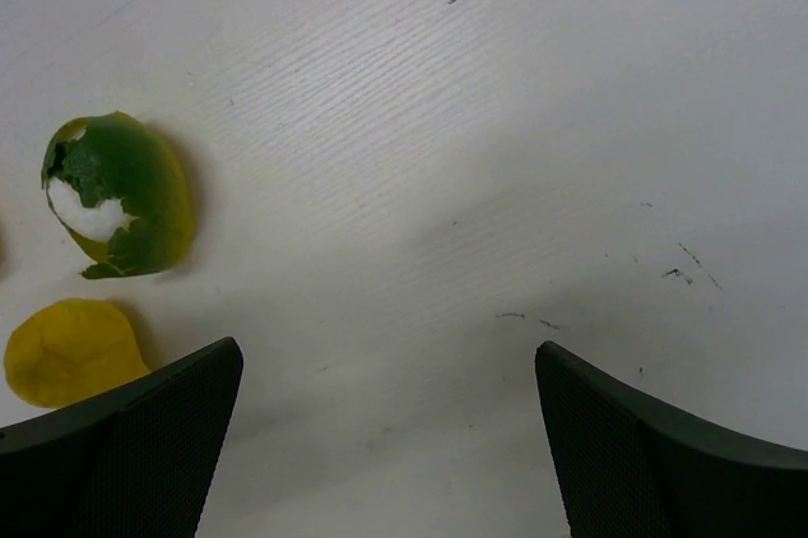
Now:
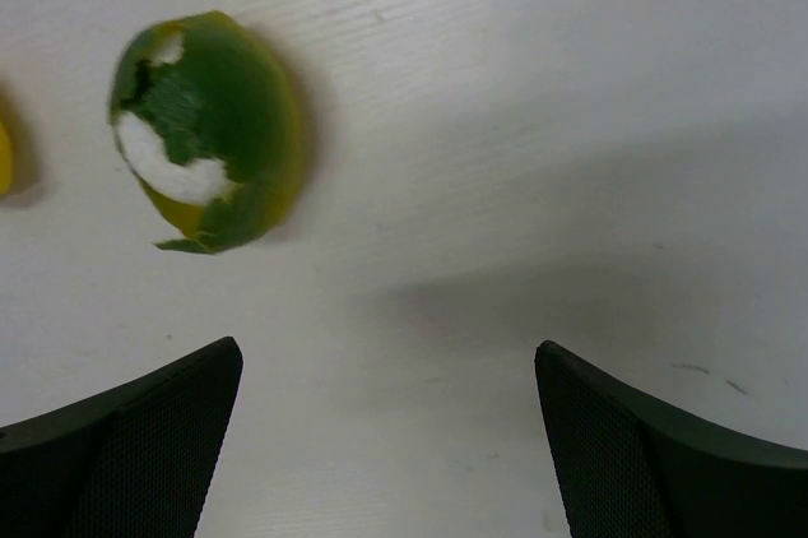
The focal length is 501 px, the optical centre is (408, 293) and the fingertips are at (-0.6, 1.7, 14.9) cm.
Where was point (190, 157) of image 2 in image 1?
[97, 201]
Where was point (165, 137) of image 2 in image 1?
[79, 190]
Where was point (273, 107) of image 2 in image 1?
[157, 165]
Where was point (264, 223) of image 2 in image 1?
[168, 258]
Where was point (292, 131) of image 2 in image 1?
[176, 183]
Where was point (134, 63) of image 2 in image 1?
[54, 144]
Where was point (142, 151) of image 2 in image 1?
[65, 204]
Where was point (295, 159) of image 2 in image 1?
[182, 204]
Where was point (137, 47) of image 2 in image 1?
[57, 136]
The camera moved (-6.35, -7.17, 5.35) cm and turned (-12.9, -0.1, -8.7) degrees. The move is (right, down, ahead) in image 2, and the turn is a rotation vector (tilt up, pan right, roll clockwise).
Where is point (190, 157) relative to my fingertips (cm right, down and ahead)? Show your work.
In image 1: (97, 201)
Lens distortion: small
Corrected for the turn = (97, 201) rotated by (12.9, 0.1, 8.7) degrees = (100, 26)
Disparity in y = 26 - 157 = -131 px
Pixels from centre = 26 - 293 = -267 px
Depth = (focal length * move down - pixels from centre * move ahead) / disparity = (501 * (-7.17) - (-267) * 5.35) / (-131) = (-3592.17 - (-1428.45)) / (-131) = -2163.72 / (-131) = 16.5 cm
Right of the camera = (x - centre x) * depth / focal length = (190 - 408) * 16.5 / 501 = -7.2 cm
Down from the camera = (y - centre y) * depth / focal length = (157 - 293) * 16.5 / 501 = -4.5 cm
Offset = (right, down, depth) - fingertips = (-7.2, -4.5, 16.5) - (-0.6, 1.7, 14.9) = (-6.6, -6.2, 1.6) cm
Between the fingers? no
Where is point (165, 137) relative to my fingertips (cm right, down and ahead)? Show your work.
In image 1: (79, 190)
Lens distortion: small
Corrected for the turn = (79, 190) rotated by (12.9, 0.1, 8.7) degrees = (81, 10)
Disparity in y = 10 - 137 = -127 px
Pixels from centre = 10 - 293 = -283 px
Depth = (focal length * move down - pixels from centre * move ahead) / disparity = (501 * (-7.17) - (-283) * 5.35) / (-127) = (-3592.17 - (-1514.05)) / (-127) = -2078.12 / (-127) = 16.4 cm
Right of the camera ≈ -8.1 cm
Down from the camera ≈ -5.2 cm
Offset = (right, down, depth) - fingertips = (-8.1, -5.2, 16.4) - (-0.6, 1.7, 14.9) = (-7.5, -6.9, 1.5) cm
Between the fingers? no
